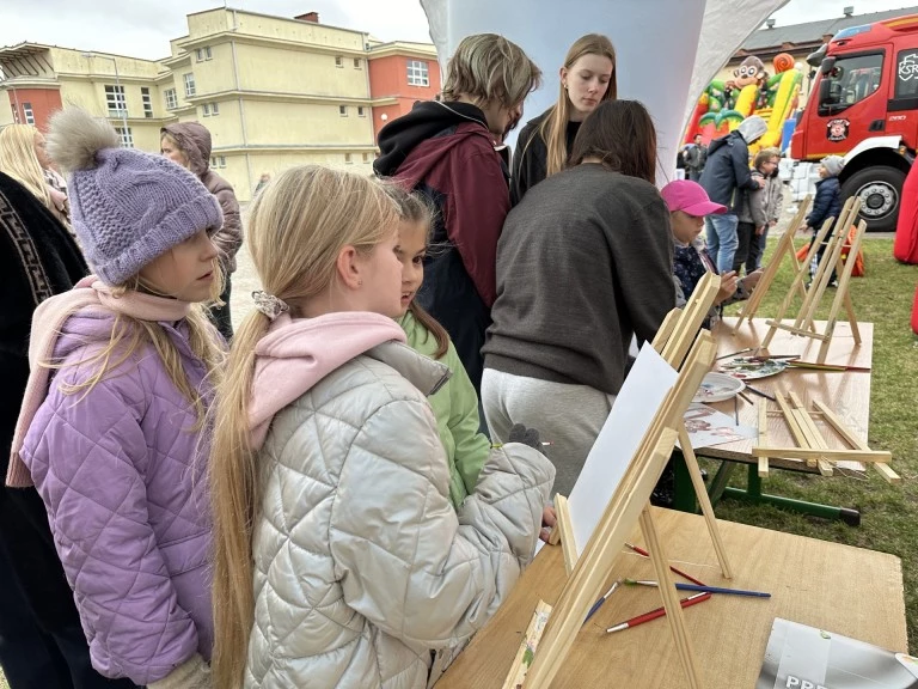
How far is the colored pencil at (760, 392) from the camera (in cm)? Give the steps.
Opposite edges: (743, 383), (775, 400)
Actual span across the view ≈ 12.1 cm
Apparent span = √((775 − 743)² + (400 − 383)²) = 36 px
Focal length ≈ 620 px
Distance = focal length × actual span ÷ apparent span = 620 × 12.1 ÷ 36 = 208.4 cm
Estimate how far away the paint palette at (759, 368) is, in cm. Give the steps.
Opposite edges: (718, 367), (788, 367)
Actual span across the view ≈ 26.2 cm
Apparent span = 788 − 718 = 70 px
Distance = focal length × actual span ÷ apparent span = 620 × 26.2 ÷ 70 = 232.1 cm
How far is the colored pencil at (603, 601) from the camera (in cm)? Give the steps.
Opposite edges: (620, 581), (582, 622)
Actual span across the view ≈ 10.2 cm
Apparent span = √((620 − 582)² + (622 − 581)²) = 56 px
Distance = focal length × actual span ÷ apparent span = 620 × 10.2 ÷ 56 = 112.9 cm
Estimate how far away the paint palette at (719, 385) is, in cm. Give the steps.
Opposite edges: (700, 383), (744, 389)
Actual span across the view ≈ 14.7 cm
Apparent span = √((744 − 700)² + (389 − 383)²) = 44 px
Distance = focal length × actual span ÷ apparent span = 620 × 14.7 ÷ 44 = 207.1 cm
